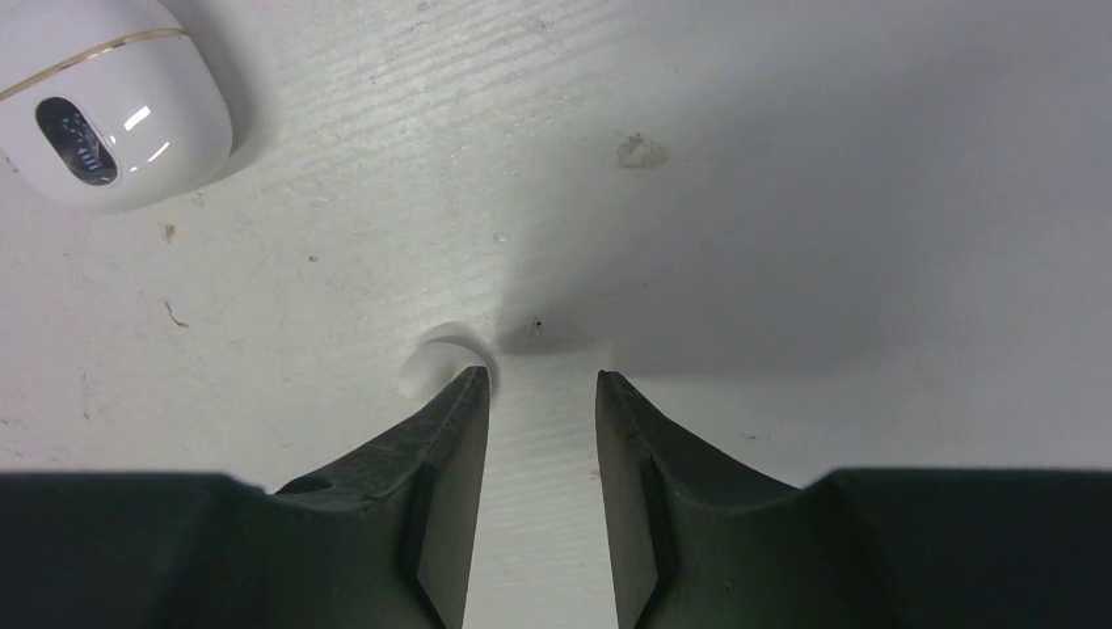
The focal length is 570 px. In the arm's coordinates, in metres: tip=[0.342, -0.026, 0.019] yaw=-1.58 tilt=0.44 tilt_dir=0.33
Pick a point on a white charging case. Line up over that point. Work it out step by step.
White charging case: pixel (113, 108)
Going straight down, the gripper lands at: (547, 358)
Gap right in the image ≈ -0.090 m
Gap up in the image ≈ 0.068 m
Image right, in the arm's axes = (cos(yaw), sin(yaw)) = (cos(-1.58), sin(-1.58)) = (-0.009, -1.000)
Image up, in the arm's axes = (-sin(yaw), cos(yaw)) = (1.000, -0.009)
Move = gap right × image right + gap up × image up = -0.090 × (-0.009, -1.000) + 0.068 × (1.000, -0.009) = (0.069, 0.089) m
Target = tip + move = (0.342, -0.026) + (0.069, 0.089) = (0.411, 0.063) m
Distance to move = √(0.069² + 0.089²) = 0.113 m
Already lined up (within 0.02 m)? 0.113 ≥ 0.02, so no
